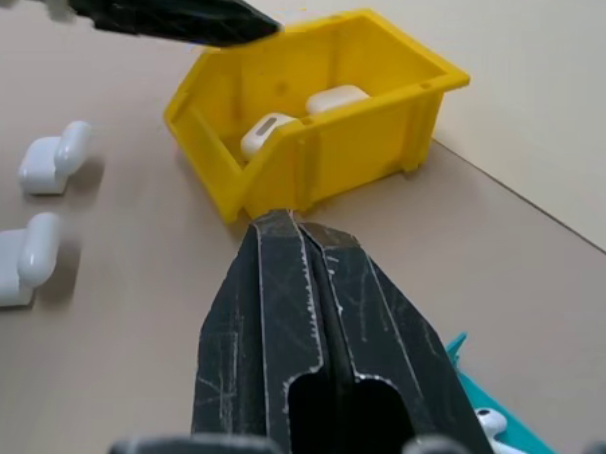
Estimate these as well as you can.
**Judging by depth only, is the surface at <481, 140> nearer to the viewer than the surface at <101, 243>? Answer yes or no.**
No.

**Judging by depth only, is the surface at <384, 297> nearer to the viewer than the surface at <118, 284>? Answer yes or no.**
Yes.

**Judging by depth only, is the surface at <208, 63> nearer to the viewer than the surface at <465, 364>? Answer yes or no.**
No.

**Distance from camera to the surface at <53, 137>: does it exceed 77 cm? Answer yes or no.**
No.

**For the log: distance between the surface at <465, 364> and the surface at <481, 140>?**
The distance from the surface at <465, 364> to the surface at <481, 140> is 20.1 cm.

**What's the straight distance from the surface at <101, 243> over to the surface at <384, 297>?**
A straight line from the surface at <101, 243> to the surface at <384, 297> would be 29.8 cm long.

